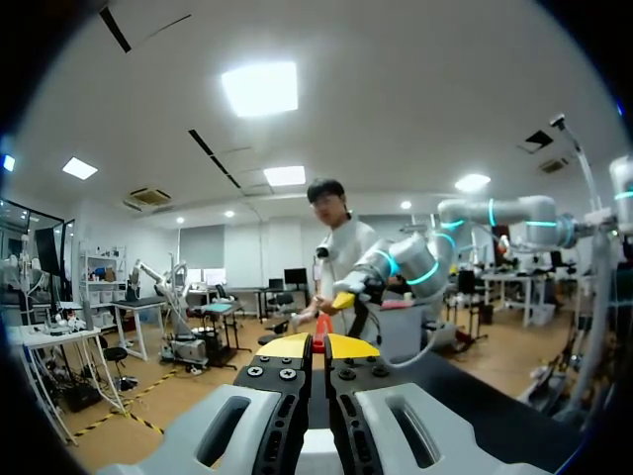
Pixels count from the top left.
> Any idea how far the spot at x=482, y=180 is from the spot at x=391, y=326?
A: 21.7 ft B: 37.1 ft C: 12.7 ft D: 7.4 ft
C: 12.7 ft
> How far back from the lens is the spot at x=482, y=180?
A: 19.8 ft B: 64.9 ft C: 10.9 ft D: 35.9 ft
C: 10.9 ft
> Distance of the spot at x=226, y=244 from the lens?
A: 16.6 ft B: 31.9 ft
A: 16.6 ft
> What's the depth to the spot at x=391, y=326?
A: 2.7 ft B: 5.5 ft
B: 5.5 ft
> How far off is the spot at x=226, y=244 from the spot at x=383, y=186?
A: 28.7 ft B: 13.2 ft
B: 13.2 ft
